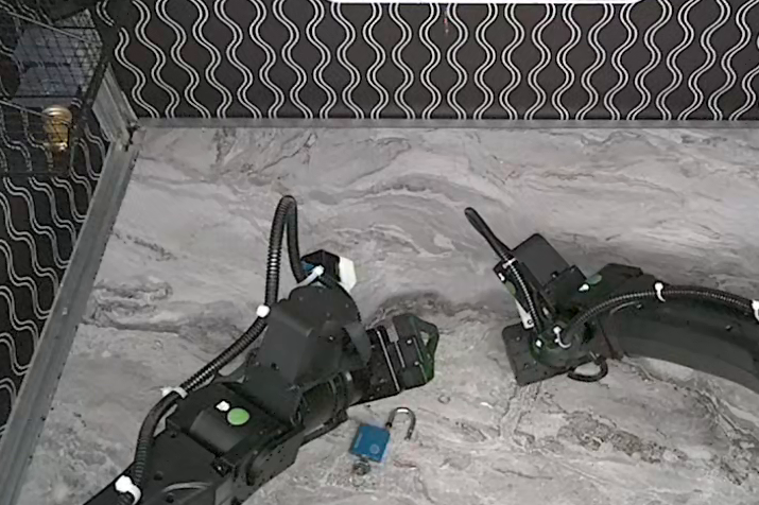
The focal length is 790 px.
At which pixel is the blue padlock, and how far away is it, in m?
(371, 442), 0.902 m
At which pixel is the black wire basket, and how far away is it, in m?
(3, 75), 0.945 m
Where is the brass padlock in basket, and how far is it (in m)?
(58, 118), 0.826 m
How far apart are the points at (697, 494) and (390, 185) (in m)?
0.578
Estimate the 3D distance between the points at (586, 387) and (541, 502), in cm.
15.1
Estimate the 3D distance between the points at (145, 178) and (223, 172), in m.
0.113
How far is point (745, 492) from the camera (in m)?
0.876
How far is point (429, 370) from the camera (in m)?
0.727
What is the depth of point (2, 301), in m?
0.957
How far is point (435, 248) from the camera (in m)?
1.077
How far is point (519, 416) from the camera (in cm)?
93.0
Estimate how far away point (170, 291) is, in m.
1.040
